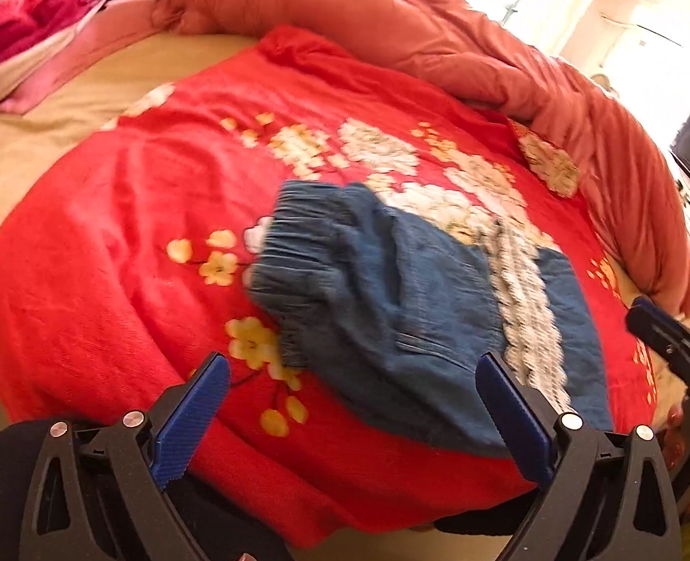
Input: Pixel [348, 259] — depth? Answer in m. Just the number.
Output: 0.143
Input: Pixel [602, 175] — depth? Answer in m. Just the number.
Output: 0.512
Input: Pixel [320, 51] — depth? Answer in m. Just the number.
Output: 0.454
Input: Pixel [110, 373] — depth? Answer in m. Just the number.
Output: 0.102
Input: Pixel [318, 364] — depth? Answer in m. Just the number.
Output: 0.143
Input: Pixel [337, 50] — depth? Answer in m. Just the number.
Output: 0.468
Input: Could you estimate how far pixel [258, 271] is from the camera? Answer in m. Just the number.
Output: 0.130
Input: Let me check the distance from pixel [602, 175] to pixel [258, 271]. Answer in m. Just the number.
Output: 0.803
